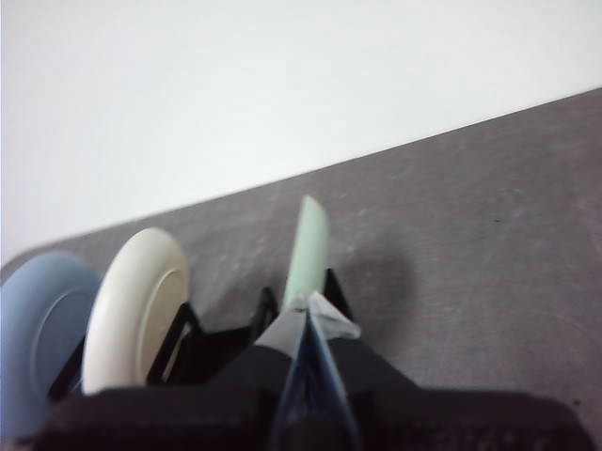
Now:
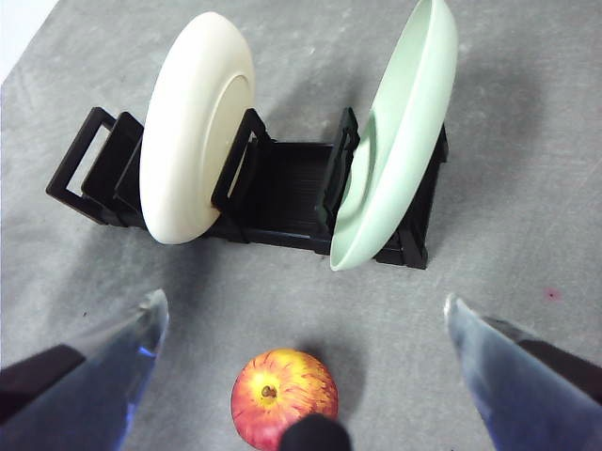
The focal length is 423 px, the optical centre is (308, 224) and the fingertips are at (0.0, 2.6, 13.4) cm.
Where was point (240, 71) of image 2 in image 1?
[176, 268]
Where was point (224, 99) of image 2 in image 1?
[162, 286]
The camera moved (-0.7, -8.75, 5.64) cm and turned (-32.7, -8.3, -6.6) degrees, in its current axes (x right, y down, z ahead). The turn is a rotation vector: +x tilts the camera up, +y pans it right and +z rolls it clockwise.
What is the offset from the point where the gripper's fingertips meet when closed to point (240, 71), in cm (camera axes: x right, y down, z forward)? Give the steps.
Match in image 1: (176, 268)
Lens distortion: small
With the camera's turn undone = (176, 268) rotated by (32.7, 8.3, 6.6) degrees = (241, 0)
Parallax in y = 0 - 71 = -71 px
Pixels from centre = 0 - 224 = -224 px
Depth = (focal length · move down - pixels from centre · move ahead) / parallax = (423 · (-8.75) - (-224) · 5.64) / (-71) = (-3701.25 - (-1263.36)) / (-71) = -2437.89 / (-71) = 34.3 cm
Right of the camera = (x - centre x) · depth / focal length = (240 - 308) · 34.3 / 423 = -5.5 cm
Down from the camera = (y - centre y) · depth / focal length = (71 - 224) · 34.3 / 423 = -12.4 cm
Offset = (right, down, depth) - fingertips = (-5.5, -12.4, 34.3) - (0.0, 2.6, 13.4) = (-5.5, -15.0, 20.9) cm
Between the fingers? no
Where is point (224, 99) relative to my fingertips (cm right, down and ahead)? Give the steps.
Match in image 1: (162, 286)
Lens distortion: small
With the camera's turn undone = (162, 286) rotated by (32.7, 8.3, 6.6) degrees = (227, 20)
Parallax in y = 20 - 99 = -79 px
Pixels from centre = 20 - 224 = -204 px
Depth = (focal length · move down - pixels from centre · move ahead) / parallax = (423 · (-8.75) - (-204) · 5.64) / (-79) = (-3701.25 - (-1150.56)) / (-79) = -2550.69 / (-79) = 32.3 cm
Right of the camera = (x - centre x) · depth / focal length = (224 - 308) · 32.3 / 423 = -6.4 cm
Down from the camera = (y - centre y) · depth / focal length = (99 - 224) · 32.3 / 423 = -9.5 cm
Offset = (right, down, depth) - fingertips = (-6.4, -9.5, 32.3) - (0.0, 2.6, 13.4) = (-6.4, -12.1, 18.9) cm
Between the fingers? no
